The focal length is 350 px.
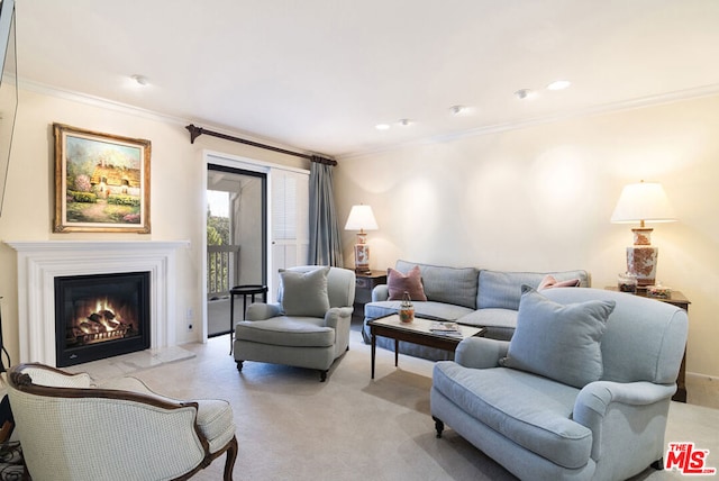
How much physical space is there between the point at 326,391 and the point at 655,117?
3810 mm

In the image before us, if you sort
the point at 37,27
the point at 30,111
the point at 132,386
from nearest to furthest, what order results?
the point at 132,386 < the point at 37,27 < the point at 30,111

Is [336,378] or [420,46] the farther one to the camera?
[336,378]

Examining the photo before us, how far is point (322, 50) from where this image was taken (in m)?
2.41

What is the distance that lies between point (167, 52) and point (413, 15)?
1686mm

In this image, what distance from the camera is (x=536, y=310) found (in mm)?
2025

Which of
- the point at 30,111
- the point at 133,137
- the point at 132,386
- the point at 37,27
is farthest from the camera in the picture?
the point at 133,137

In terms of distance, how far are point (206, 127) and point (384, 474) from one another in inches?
152

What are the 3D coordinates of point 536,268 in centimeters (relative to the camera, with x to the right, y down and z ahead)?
(195, 30, 389)

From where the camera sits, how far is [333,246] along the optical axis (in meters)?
5.32

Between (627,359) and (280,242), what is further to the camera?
(280,242)

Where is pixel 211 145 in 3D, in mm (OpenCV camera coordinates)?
(-1733, -1114, 4152)

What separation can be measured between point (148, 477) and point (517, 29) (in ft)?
9.53

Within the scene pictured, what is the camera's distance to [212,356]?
3543 millimetres

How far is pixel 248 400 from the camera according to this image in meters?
2.62

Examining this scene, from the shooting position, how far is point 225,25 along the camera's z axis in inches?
84.2

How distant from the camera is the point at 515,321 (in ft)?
10.3

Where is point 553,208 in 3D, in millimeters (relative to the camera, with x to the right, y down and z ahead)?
(2072, -342, 3783)

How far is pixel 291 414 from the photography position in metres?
2.43

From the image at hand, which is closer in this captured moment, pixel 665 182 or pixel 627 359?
pixel 627 359

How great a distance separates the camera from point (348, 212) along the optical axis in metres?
5.51

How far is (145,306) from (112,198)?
44.7 inches

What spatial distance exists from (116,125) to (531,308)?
3.94 metres
